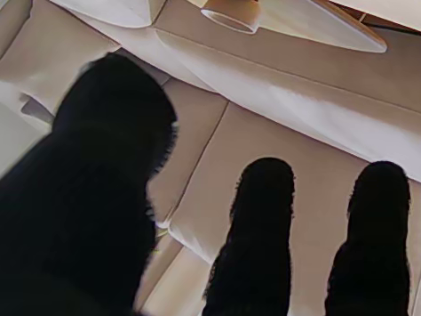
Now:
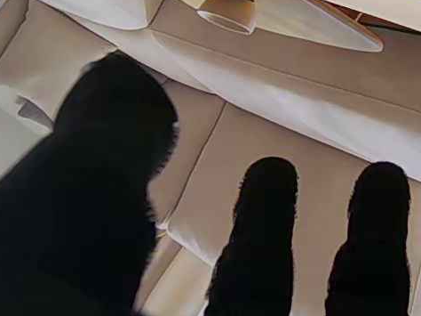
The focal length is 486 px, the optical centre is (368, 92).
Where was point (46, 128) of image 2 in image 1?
[47, 126]
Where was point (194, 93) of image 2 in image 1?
[196, 93]
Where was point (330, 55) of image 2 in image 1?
[334, 55]
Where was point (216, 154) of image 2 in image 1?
[218, 153]
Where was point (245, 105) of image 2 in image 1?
[248, 104]
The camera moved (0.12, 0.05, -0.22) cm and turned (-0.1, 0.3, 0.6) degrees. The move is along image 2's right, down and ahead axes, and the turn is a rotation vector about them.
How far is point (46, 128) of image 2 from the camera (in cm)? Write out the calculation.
Same point in image 1: (47, 126)
Lens distortion: small
With the camera's turn undone = (47, 126) rotated by (0.1, -0.3, -0.6) degrees = (44, 129)
Shift in x = 44 - 46 = -2 px, too small to triangulate
Depth by eye ≈ 88.4 cm
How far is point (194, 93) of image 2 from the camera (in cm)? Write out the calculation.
Same point in image 1: (196, 93)
Lens distortion: small
With the camera's turn undone = (196, 93) rotated by (0.1, -0.3, -0.6) degrees = (193, 94)
Shift in x = 193 - 194 = -1 px, too small to triangulate
Depth by eye ≈ 82.4 cm
